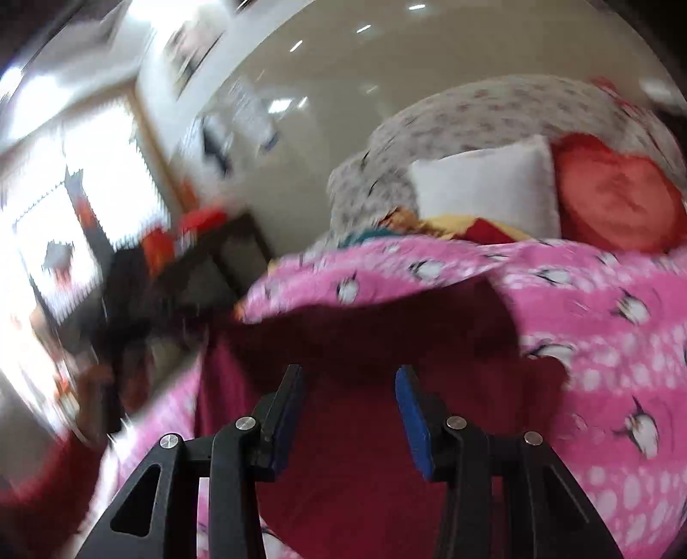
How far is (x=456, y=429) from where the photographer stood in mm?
70

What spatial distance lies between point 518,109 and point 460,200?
353 millimetres

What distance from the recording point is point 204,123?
1.388 meters

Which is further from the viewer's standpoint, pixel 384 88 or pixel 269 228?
pixel 269 228

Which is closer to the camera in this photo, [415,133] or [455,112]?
[455,112]

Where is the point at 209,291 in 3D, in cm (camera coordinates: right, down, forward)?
(-130.3, -13.2, 231.1)

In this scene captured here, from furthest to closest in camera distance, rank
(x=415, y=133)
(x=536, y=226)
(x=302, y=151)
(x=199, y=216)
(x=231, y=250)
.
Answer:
(x=231, y=250), (x=199, y=216), (x=302, y=151), (x=415, y=133), (x=536, y=226)

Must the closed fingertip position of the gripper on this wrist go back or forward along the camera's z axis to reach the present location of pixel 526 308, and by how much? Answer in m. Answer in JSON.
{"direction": "forward", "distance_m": 0.113}

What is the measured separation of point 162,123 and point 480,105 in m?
2.562

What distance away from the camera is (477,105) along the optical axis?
0.521 meters

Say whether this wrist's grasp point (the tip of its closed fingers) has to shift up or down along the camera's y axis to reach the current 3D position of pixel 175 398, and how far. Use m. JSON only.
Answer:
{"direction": "down", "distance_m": 0.165}

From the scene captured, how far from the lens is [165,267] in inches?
50.64

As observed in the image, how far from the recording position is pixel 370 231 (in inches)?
28.00

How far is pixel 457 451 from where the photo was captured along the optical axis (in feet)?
0.208

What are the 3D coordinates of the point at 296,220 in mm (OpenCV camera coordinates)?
(-305, -527, 1574)

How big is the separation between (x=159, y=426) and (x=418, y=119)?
101.9 cm

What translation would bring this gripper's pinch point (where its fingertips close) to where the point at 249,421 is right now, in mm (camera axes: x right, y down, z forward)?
(-32, 1, -54)

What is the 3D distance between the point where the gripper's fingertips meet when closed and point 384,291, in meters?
0.253

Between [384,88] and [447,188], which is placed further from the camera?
[384,88]

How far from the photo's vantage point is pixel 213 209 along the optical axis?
5.946 ft

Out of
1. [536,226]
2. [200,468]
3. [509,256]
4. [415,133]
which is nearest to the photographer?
[200,468]

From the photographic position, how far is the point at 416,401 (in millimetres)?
90

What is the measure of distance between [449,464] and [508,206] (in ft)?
2.004

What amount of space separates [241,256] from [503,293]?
2.144 m

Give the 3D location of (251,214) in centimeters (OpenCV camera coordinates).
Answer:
(-67.8, -65.6, 175.7)

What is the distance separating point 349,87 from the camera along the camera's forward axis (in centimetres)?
87.4

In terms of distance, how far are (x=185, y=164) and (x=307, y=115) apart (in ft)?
4.760
